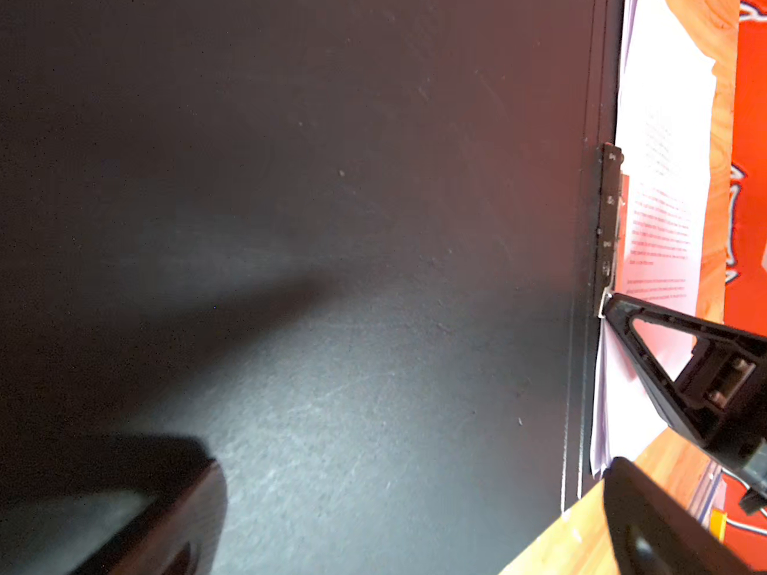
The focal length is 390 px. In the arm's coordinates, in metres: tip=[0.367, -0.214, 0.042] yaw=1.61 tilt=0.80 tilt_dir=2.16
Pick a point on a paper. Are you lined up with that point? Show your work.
Paper: pixel (667, 82)
Where the gripper would land if lowered vertically: (329, 424)
Error right in the picture ~ 0.298 m
Error up in the picture ~ 0.157 m
Picture right, in the arm's axes = (cos(yaw), sin(yaw)) = (cos(1.61), sin(1.61)) = (-0.039, 0.999)
Picture up, in the arm's axes = (-sin(yaw), cos(yaw)) = (-0.999, -0.039)
Move = error right * picture right + error up * picture up = 0.298 * (-0.039, 0.999) + 0.157 * (-0.999, -0.039) = (-0.168, 0.292) m
New position = tip + move = (0.367, -0.214) + (-0.168, 0.292) = (0.199, 0.078) m
Length of the move = sqrt((-0.168)**2 + 0.292**2) = 0.337 m
Lined up (within 0.02 m)? 0.337 >= 0.02, so no
